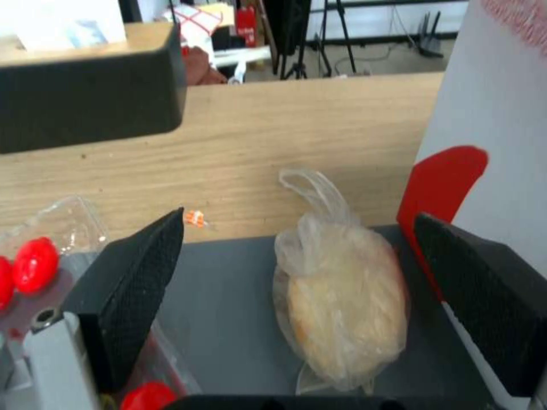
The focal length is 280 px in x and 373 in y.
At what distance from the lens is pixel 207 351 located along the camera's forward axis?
0.636ft

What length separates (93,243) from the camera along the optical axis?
0.839 ft

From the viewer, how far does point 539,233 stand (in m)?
0.11

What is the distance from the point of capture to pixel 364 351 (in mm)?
155

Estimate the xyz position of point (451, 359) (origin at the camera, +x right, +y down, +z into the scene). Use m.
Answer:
(0.122, 0.078, 0.187)

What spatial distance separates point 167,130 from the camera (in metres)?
0.35

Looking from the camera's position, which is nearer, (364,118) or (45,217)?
(45,217)

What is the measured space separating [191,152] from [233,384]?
0.22 meters

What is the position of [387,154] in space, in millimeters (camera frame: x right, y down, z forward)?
(131, -45, 317)

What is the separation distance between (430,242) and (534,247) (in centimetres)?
4.8

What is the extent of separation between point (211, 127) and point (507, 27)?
30.5cm

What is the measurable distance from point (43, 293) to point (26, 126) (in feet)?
0.64

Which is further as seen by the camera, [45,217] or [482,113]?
[45,217]

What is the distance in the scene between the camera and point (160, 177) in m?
0.31

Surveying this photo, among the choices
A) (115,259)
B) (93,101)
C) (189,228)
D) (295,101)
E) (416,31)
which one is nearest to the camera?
(115,259)

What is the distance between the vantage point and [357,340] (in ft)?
0.51

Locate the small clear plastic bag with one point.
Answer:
(339, 296)

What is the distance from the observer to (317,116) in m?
0.37
